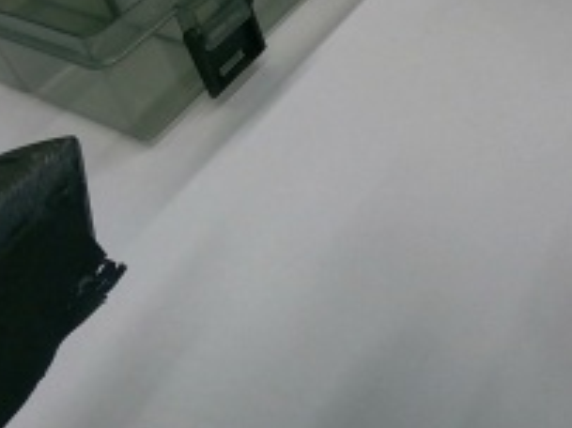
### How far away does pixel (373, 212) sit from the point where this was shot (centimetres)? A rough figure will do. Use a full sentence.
Seen from the camera, pixel (373, 212) lies at a depth of 16 centimetres.

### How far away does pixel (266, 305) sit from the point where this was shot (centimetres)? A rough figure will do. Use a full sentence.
Seen from the camera, pixel (266, 305) lies at a depth of 15 centimetres.

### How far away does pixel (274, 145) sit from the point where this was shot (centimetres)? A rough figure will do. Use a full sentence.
Seen from the camera, pixel (274, 145) lies at a depth of 19 centimetres.

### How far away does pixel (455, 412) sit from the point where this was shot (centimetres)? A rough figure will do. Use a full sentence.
Seen from the camera, pixel (455, 412) lies at a depth of 12 centimetres.

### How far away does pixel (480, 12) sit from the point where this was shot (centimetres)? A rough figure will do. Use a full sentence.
Seen from the camera, pixel (480, 12) lies at a depth of 21 centimetres.

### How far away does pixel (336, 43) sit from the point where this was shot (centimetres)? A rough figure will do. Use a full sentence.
Seen from the camera, pixel (336, 43) lies at a depth of 21 centimetres.

